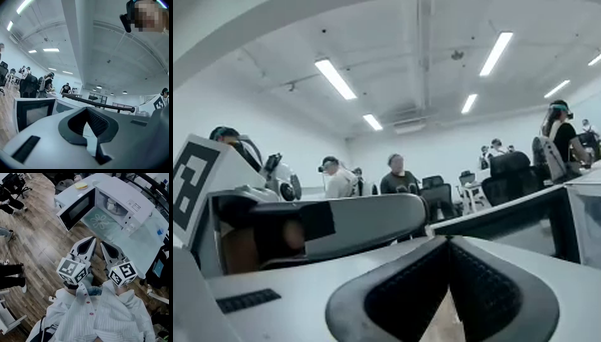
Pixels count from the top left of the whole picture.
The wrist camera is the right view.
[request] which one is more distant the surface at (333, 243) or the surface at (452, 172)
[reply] the surface at (452, 172)
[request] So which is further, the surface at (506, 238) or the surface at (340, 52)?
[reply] the surface at (340, 52)
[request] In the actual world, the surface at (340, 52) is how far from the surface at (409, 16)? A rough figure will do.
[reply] 123 cm
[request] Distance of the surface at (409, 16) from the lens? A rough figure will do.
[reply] 214 cm
